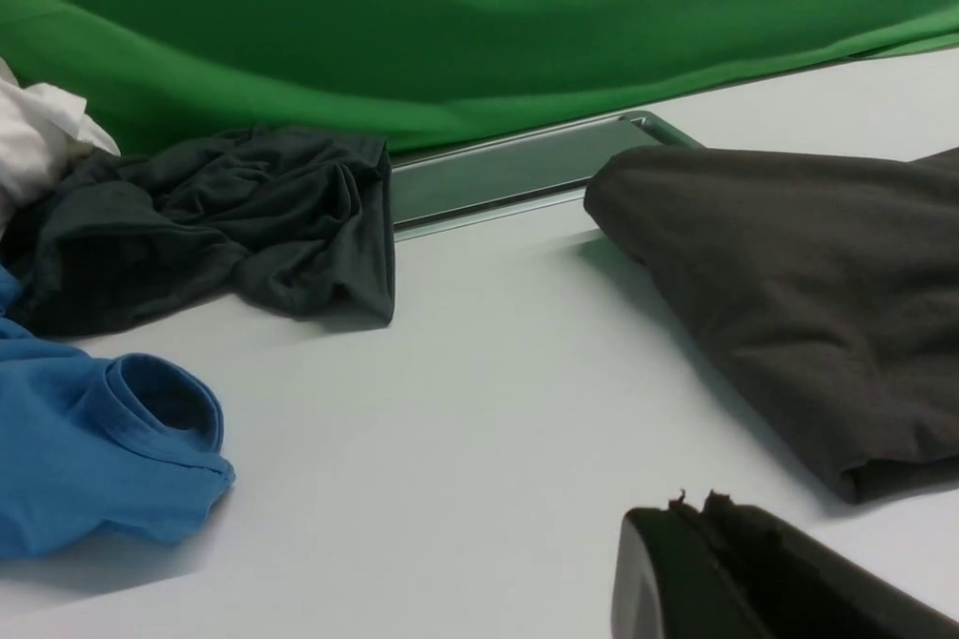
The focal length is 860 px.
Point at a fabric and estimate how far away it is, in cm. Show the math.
Location: (251, 208)
Endpoints: (5, 237), (391, 222)
Size in pixels = √((391 − 5)² + (237 − 222)²) = 386 px
Physical size ≈ 23.8 cm
Distance from the camera = focal length × physical size / size in pixels = 860 × 23.8 / 386 = 53.0 cm
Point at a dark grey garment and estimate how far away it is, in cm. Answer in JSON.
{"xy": [805, 249], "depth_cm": 38.1}
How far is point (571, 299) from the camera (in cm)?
45.5
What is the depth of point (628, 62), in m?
0.648
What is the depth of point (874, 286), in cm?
36.7
